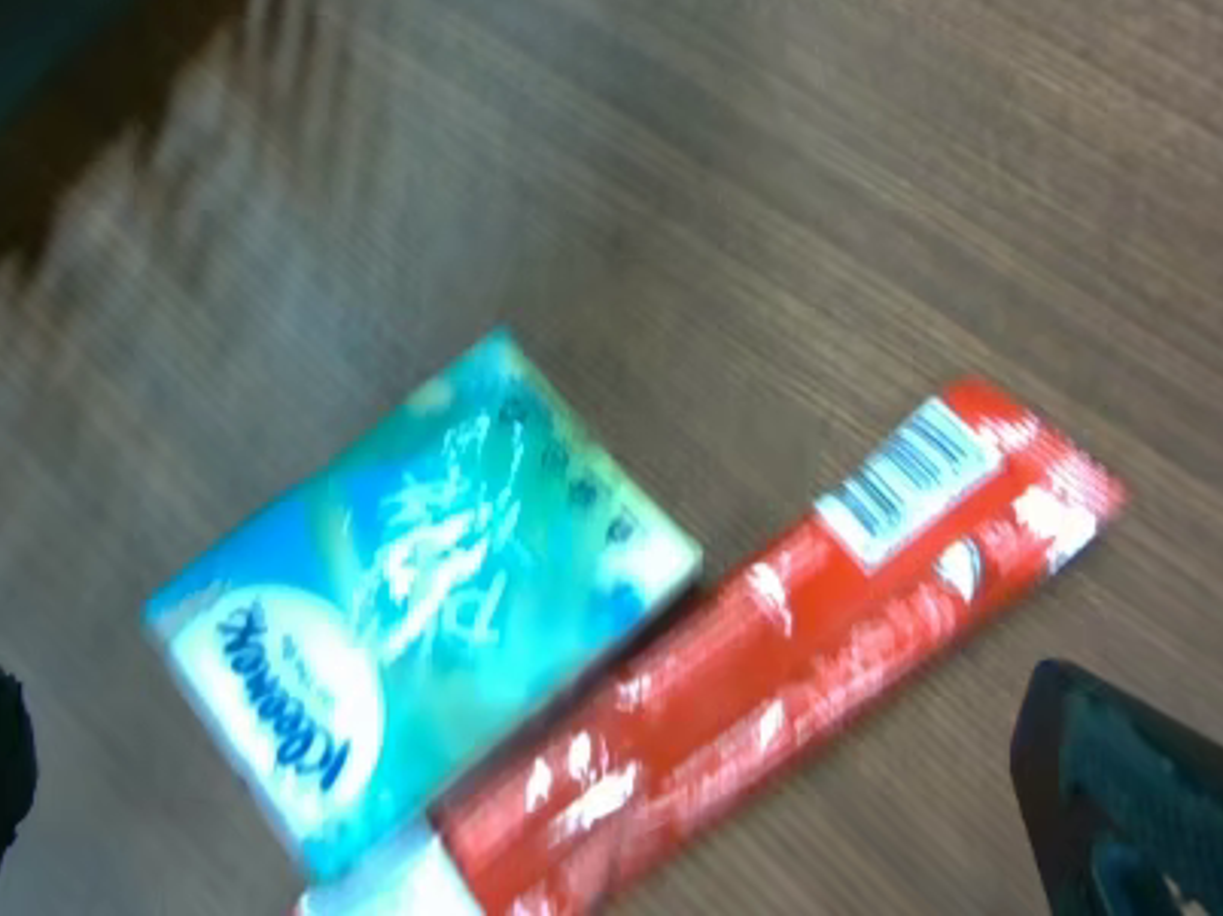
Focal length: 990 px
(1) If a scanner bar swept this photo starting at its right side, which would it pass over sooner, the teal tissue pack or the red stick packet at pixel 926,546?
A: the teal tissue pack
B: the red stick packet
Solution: B
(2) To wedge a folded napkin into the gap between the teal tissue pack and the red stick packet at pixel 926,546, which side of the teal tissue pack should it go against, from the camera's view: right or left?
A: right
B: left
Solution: A
